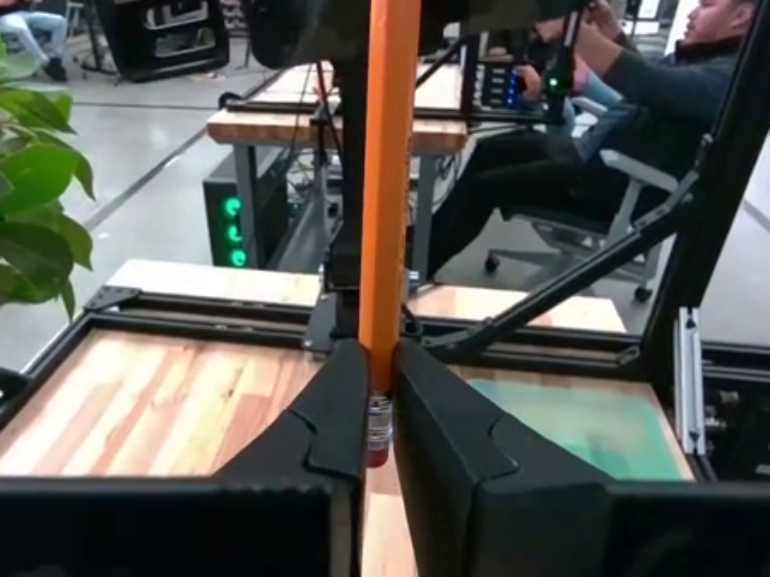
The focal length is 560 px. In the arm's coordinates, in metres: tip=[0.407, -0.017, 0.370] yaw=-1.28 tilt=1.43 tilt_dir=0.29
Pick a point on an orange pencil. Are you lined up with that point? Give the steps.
Orange pencil: at (389, 165)
Going straight down, the gripper lands at: (388, 370)
Error right in the image ≈ -0.001 m
Error up in the image ≈ -0.001 m
Image right, in the arm's axes = (cos(yaw), sin(yaw)) = (cos(-1.28), sin(-1.28)) = (0.287, -0.958)
Image up, in the arm's axes = (-sin(yaw), cos(yaw)) = (0.958, 0.287)
Move = error right × image right + error up × image up = -0.001 × (0.287, -0.958) + (-0.001) × (0.958, 0.287) = (-0.001, 0.001) m
New position = tip + move = (0.407, -0.017) + (-0.001, 0.001) = (0.406, -0.016) m
Distance to move = √((-0.001)² + 0.001²) = 0.001 m
Lined up (within 0.02 m)? 0.001 < 0.02, so yes
